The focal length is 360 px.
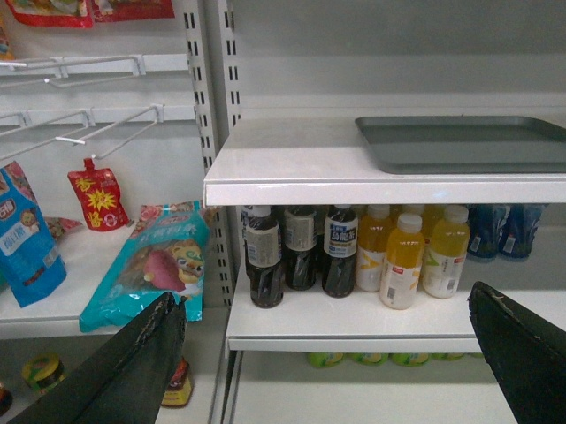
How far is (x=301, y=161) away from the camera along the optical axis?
1.819ft

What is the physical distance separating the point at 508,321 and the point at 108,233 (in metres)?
0.909

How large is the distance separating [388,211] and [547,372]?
1.969 ft

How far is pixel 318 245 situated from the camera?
71.0 cm

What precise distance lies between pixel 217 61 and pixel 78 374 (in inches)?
30.86

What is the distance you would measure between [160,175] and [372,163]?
54.8 cm

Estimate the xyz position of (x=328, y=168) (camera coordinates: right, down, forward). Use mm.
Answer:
(60, -73, 524)

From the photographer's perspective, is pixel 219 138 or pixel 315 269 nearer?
pixel 315 269

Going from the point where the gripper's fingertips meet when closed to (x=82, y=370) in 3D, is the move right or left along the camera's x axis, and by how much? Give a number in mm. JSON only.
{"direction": "left", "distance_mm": 49}

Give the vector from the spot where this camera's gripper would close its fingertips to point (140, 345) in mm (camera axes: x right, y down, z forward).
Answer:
(-41, 5, -23)

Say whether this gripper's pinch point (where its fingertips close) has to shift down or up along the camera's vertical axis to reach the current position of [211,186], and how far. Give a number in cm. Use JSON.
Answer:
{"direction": "up", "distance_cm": 6.5}

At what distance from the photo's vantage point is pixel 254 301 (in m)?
0.705

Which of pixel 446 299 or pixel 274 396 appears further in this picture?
pixel 274 396

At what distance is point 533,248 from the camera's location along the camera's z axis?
2.809 feet

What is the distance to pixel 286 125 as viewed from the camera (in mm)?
739

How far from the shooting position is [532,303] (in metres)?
0.694

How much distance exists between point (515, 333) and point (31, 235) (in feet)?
2.456

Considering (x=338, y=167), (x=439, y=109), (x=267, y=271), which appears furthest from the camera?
(x=439, y=109)

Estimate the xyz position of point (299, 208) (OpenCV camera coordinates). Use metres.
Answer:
(0.022, -0.018, 0.673)

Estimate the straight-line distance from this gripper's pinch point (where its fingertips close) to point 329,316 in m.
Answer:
0.606

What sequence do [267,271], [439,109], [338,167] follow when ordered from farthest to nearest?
1. [439,109]
2. [267,271]
3. [338,167]

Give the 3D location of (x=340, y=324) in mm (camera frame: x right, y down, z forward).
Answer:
(98, 200, 660)

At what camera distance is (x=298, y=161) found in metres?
0.555

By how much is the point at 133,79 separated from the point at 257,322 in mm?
565

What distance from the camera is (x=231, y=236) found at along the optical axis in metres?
0.970

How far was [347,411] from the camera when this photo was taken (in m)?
0.784

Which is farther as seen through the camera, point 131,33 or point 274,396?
point 274,396
